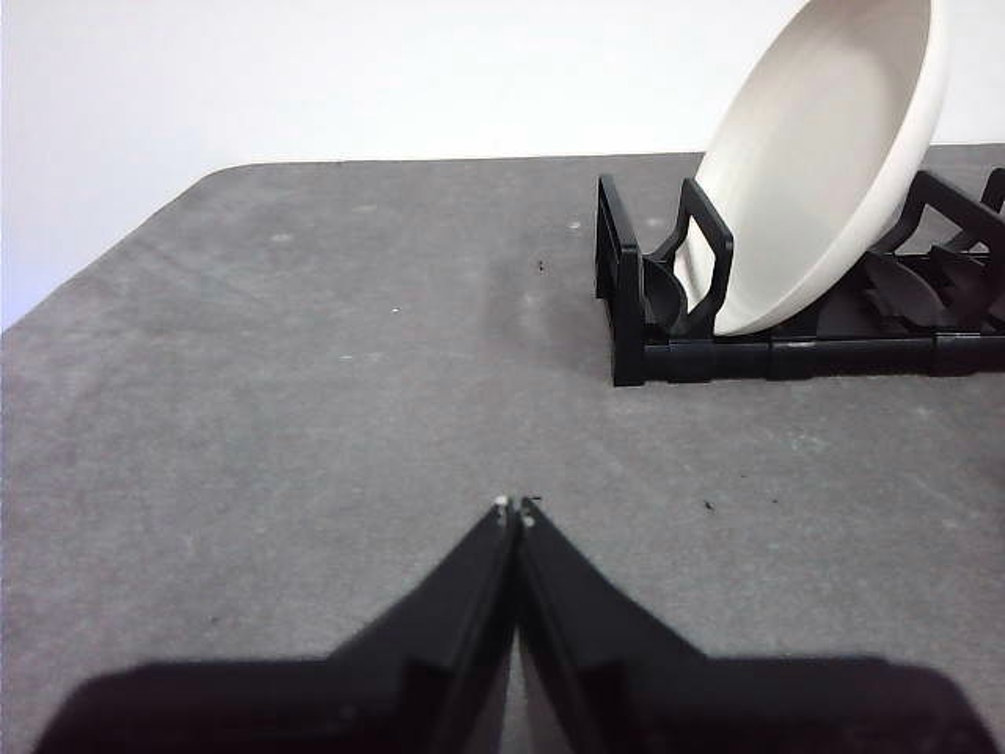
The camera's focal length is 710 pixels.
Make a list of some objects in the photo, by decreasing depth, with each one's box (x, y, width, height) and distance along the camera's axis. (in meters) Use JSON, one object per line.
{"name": "white plate", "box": [675, 0, 273, 335], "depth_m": 0.382}
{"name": "black dish rack", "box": [595, 168, 410, 218], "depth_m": 0.382}

